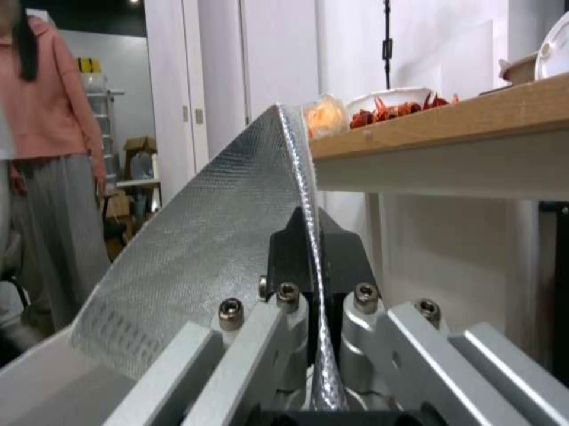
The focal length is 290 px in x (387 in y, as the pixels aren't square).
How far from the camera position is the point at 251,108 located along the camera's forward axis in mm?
1302

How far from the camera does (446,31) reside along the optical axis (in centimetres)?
90.1

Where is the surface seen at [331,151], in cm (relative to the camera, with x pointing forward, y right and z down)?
(38.6, 6.2, -6.5)

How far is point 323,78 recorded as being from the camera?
1514mm

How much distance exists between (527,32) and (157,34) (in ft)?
4.24

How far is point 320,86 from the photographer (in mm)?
1515

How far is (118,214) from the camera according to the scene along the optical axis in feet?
9.71

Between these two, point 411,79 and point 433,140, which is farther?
point 411,79

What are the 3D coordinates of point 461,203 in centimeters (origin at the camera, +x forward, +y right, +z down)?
(91.1, 55.9, -3.0)

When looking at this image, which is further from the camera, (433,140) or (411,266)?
(411,266)

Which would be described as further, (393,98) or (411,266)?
(411,266)

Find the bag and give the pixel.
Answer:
(201, 236)

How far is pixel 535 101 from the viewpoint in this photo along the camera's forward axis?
0.572 ft

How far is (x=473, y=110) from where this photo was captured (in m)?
0.21

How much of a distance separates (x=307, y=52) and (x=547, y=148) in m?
1.37

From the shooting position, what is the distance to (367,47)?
1217 millimetres

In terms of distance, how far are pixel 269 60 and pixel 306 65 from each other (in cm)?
20.9

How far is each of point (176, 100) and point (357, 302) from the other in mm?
1189
